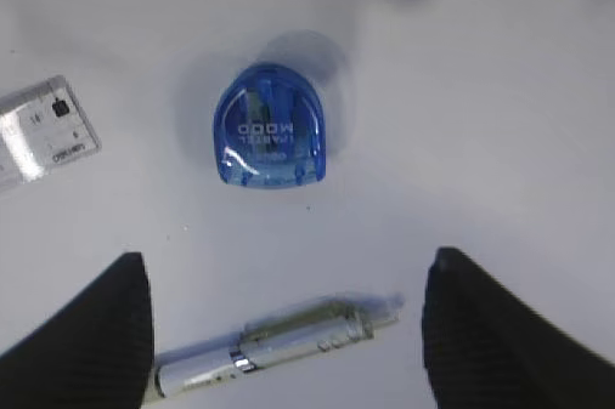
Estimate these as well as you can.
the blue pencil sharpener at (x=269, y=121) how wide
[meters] 0.036m
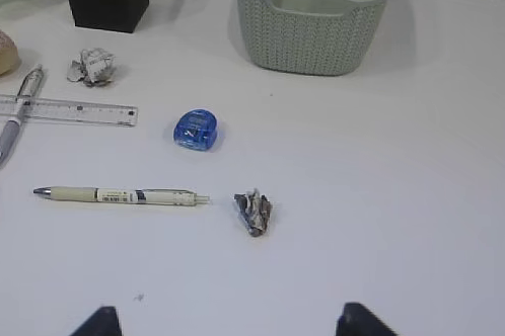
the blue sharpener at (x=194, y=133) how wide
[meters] 0.038m
